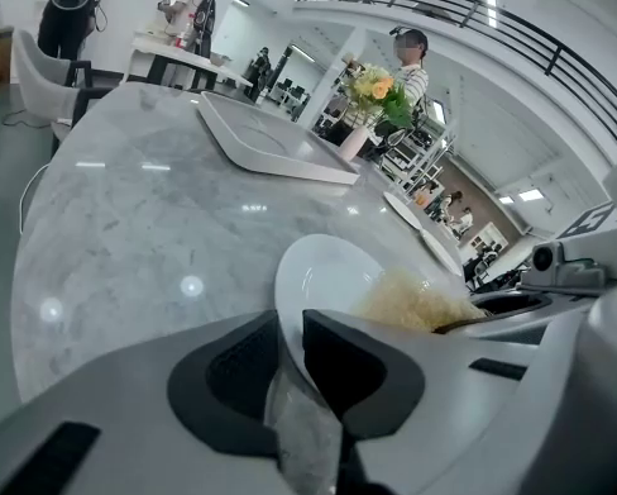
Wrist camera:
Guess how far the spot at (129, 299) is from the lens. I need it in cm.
In camera coordinates, the spot at (129, 299) has a depth of 7.2 cm.

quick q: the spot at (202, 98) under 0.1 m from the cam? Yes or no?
No

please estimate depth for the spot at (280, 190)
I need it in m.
The z-distance from the camera to the spot at (280, 190) is 0.220 m.

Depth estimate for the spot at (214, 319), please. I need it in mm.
The range from the camera to the spot at (214, 319) is 96 mm.

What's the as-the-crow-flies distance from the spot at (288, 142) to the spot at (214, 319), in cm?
The real-world distance between the spot at (288, 142) and the spot at (214, 319) is approximately 34.1 cm.

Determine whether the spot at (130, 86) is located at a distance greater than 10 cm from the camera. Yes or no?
Yes

